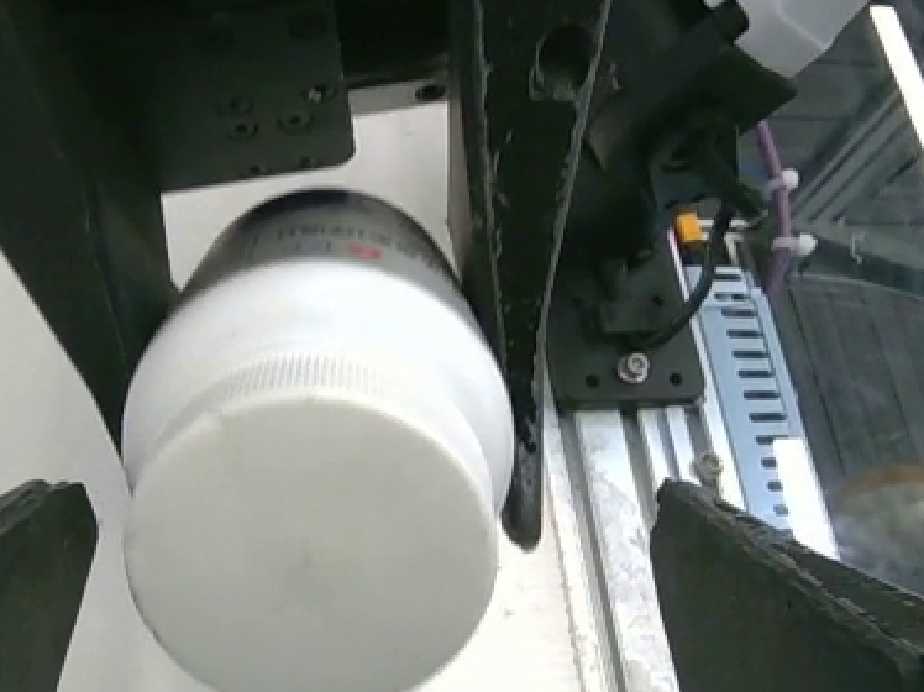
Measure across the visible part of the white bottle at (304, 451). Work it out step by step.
Real size ≈ 5.0 cm
Edges: (122, 451), (512, 451)
Apparent size = 512 - 122 = 390 px
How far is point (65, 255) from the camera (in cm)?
13.5
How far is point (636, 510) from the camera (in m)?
0.417
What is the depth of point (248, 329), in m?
0.118
